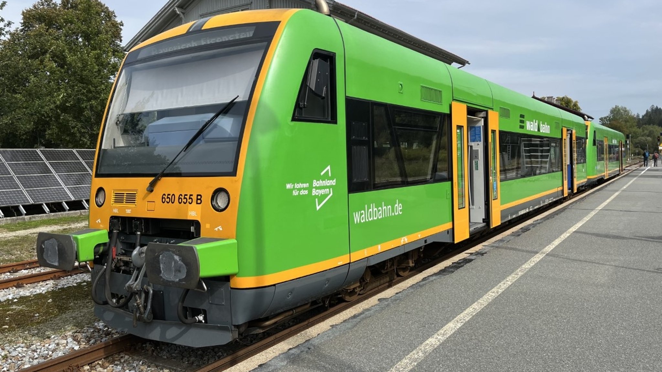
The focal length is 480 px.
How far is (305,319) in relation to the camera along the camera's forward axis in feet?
17.1

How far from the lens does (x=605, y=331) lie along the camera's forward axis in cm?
461

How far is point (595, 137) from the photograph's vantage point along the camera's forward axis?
22234 millimetres

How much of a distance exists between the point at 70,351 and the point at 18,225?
1077 cm

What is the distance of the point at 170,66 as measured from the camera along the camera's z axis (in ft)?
15.0

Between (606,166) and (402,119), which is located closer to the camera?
(402,119)

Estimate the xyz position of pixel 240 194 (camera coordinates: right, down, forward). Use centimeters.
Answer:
(-71, 7, 372)

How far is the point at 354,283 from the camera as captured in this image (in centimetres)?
534

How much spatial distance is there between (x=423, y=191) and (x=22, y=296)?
221 inches

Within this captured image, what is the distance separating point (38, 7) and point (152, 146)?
36.7m

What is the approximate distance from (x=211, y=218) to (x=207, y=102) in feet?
3.55

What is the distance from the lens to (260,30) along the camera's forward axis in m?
4.19

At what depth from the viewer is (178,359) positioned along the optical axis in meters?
4.37

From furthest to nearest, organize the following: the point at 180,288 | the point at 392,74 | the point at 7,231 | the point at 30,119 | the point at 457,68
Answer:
1. the point at 30,119
2. the point at 7,231
3. the point at 457,68
4. the point at 392,74
5. the point at 180,288

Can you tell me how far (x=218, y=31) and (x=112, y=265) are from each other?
2412mm

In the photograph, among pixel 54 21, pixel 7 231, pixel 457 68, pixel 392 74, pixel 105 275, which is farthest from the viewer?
pixel 54 21

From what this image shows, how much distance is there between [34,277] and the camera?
24.1 ft

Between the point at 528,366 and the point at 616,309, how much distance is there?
2.03 meters

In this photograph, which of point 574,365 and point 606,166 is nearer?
point 574,365

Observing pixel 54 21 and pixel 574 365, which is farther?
pixel 54 21

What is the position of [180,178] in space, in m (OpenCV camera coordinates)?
(-1.30, -0.07, 4.10)

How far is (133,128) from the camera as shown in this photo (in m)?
4.69

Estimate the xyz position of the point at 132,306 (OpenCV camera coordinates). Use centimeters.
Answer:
(-178, 108, 426)
